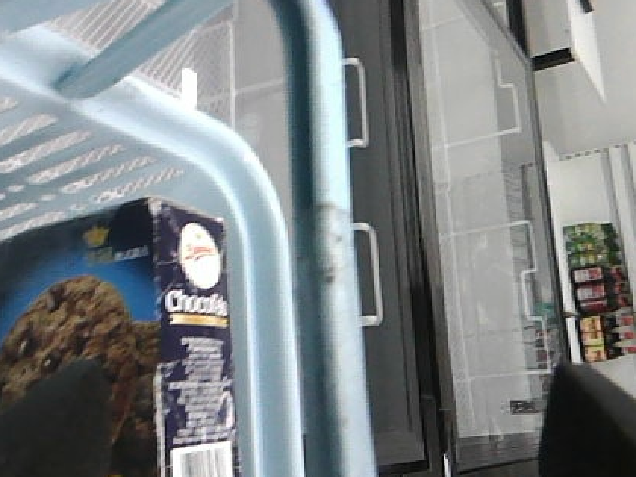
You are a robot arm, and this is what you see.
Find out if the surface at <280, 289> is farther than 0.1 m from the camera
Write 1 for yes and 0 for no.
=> 1
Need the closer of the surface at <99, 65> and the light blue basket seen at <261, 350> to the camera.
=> The surface at <99, 65>
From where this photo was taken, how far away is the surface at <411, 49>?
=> 1.015 m
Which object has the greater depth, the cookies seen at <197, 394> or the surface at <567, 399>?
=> The cookies seen at <197, 394>
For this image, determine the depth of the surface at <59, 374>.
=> 0.105 m
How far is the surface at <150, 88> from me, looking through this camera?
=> 0.259 m
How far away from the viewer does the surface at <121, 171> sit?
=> 0.292 m
